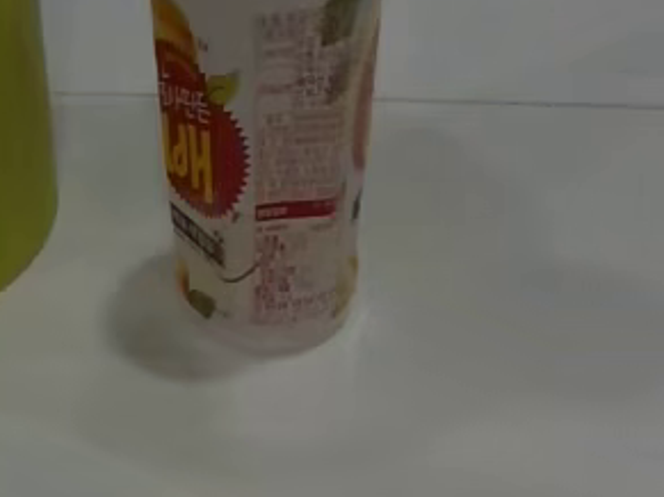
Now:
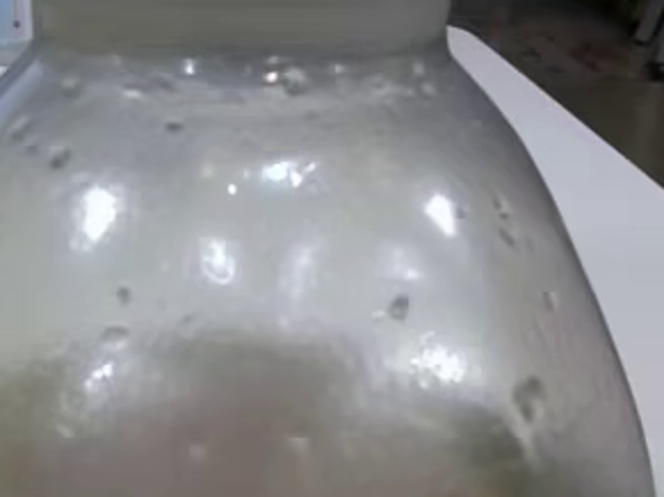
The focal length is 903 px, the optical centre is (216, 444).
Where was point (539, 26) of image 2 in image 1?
out of view
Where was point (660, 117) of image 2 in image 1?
out of view
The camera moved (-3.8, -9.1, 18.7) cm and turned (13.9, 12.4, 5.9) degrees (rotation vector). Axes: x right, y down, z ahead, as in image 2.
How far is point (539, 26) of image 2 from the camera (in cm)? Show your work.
Match in image 1: out of view, so can't triangulate
Depth ~ 366.8 cm
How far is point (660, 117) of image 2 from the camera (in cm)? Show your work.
Match in image 1: out of view, so can't triangulate
Depth ~ 279.1 cm
